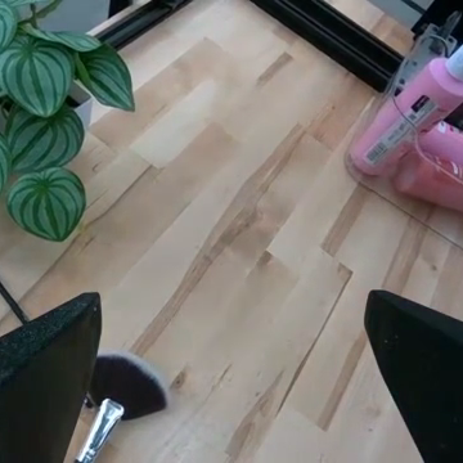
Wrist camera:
**What lateral offset do the fingertips have to make up to be aligned with the plant located at (5, 64)? No need to be exact.**
Left 14 cm

**How far in the gripper's pointing direction does the plant located at (5, 64) lie beyond the fingertips? No need to be exact.**
21 cm

**Tell me whether the hand should shift up or down, as the wrist camera sees it, to point at the plant located at (5, 64).**
Up

